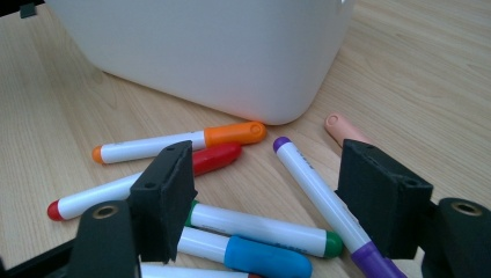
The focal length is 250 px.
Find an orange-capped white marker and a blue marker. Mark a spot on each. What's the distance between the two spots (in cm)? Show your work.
Orange-capped white marker: pixel (342, 130), depth ~ 18.9 cm
Blue marker: pixel (248, 256), depth ~ 13.8 cm
Offset across the image ~ 10.1 cm
Depth offset = 18.9 - 13.8 = 5.1 cm
Distance = sqrt(offset across the image**2 + depth offset**2) = sqrt(10.1**2 + 5.1**2) = 11.3 cm
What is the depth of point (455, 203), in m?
0.064
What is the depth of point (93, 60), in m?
0.253
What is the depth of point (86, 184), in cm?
18.7
